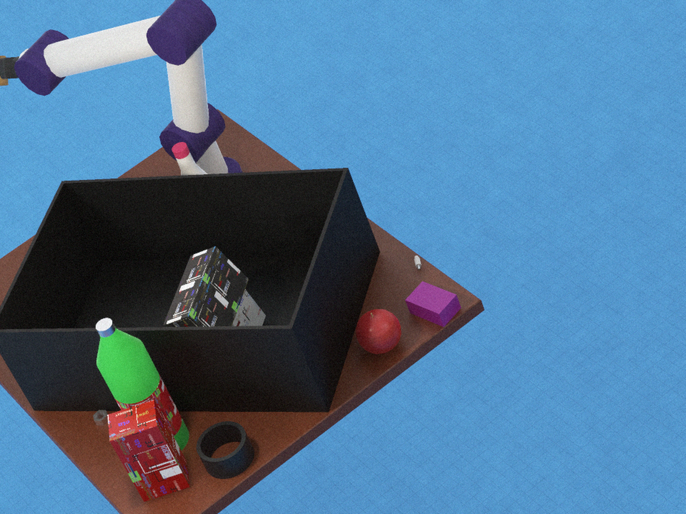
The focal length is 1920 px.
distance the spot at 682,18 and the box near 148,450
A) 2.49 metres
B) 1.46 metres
A) 2.49 metres
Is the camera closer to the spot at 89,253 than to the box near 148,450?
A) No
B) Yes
A) No
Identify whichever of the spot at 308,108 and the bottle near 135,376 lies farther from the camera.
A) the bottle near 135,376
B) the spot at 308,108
B) the spot at 308,108
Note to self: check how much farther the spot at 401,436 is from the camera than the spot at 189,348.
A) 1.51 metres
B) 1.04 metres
B) 1.04 metres
